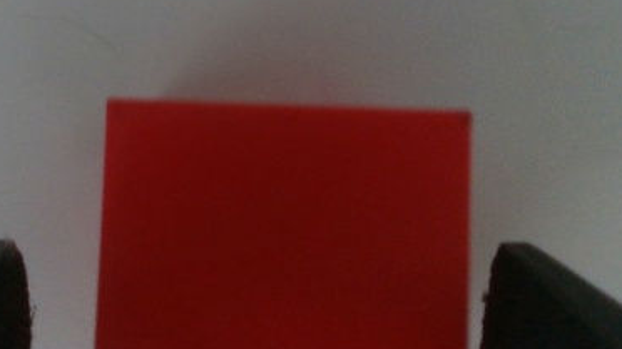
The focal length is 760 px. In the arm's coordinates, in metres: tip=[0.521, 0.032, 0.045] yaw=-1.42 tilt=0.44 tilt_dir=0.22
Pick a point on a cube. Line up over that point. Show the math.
Cube: at (286, 244)
Going straight down, the gripper lands at: (259, 293)
Gap right in the picture ≈ 0.003 m
Gap up in the picture ≈ 0.010 m
Picture right, in the arm's axes = (cos(yaw), sin(yaw)) = (cos(-1.42), sin(-1.42)) = (0.150, -0.989)
Picture up, in the arm's axes = (-sin(yaw), cos(yaw)) = (0.989, 0.150)
Move = gap right × picture right + gap up × picture up = 0.003 × (0.150, -0.989) + 0.010 × (0.989, 0.150) = (0.010, -0.001) m
Goal = tip + move = (0.521, 0.032) + (0.010, -0.001) = (0.531, 0.031) m
Length of the move = √(0.010² + (-0.001)²) = 0.010 m
Lined up before moving (within 0.02 m)? 0.010 < 0.02, so yes
